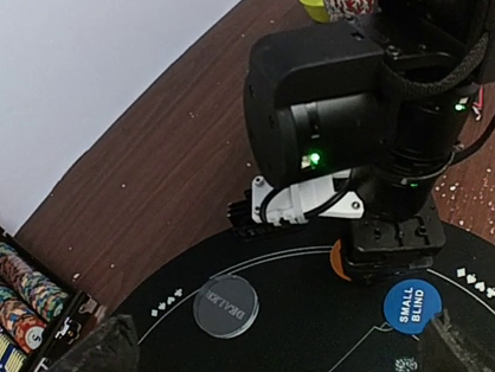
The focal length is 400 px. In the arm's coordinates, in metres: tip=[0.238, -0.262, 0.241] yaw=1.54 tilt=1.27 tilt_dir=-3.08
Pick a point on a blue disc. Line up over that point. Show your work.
Blue disc: at (413, 301)
Going straight down, the gripper lands: below the picture
Error right in the picture ~ 0.048 m
Error up in the picture ~ 0.095 m
Picture right, in the arm's axes = (cos(yaw), sin(yaw)) = (cos(1.54), sin(1.54)) = (0.031, 1.000)
Picture up, in the arm's axes = (-sin(yaw), cos(yaw)) = (-1.000, 0.031)
Move = error right * picture right + error up * picture up = 0.048 * (0.031, 1.000) + 0.095 * (-1.000, 0.031) = (-0.094, 0.051) m
Goal = tip + move = (0.238, -0.262) + (-0.094, 0.051) = (0.144, -0.211) m
Length of the move = sqrt((-0.094)**2 + 0.051**2) = 0.107 m
Lined up to begin with (within 0.02 m)? 0.107 >= 0.02, so no
